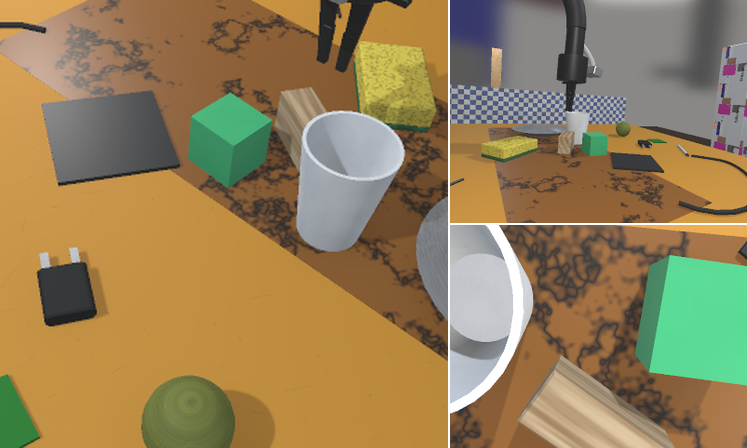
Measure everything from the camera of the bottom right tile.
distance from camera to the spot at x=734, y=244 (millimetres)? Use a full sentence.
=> From the look of it, the spot at x=734, y=244 is 197 millimetres from the camera.
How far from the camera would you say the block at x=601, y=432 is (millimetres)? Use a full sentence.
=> The z-distance from the camera to the block at x=601, y=432 is 160 millimetres.
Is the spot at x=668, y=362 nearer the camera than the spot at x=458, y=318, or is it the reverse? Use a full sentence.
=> Between the spot at x=668, y=362 and the spot at x=458, y=318, the one closer to the camera is the spot at x=668, y=362.
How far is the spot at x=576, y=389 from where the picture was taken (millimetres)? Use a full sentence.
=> The camera is separated from the spot at x=576, y=389 by 158 millimetres.
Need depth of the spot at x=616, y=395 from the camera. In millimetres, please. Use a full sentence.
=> The range from the camera to the spot at x=616, y=395 is 202 millimetres.
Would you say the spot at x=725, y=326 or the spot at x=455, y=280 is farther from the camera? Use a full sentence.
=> Measured from the camera, the farther of the spot at x=725, y=326 and the spot at x=455, y=280 is the spot at x=455, y=280.
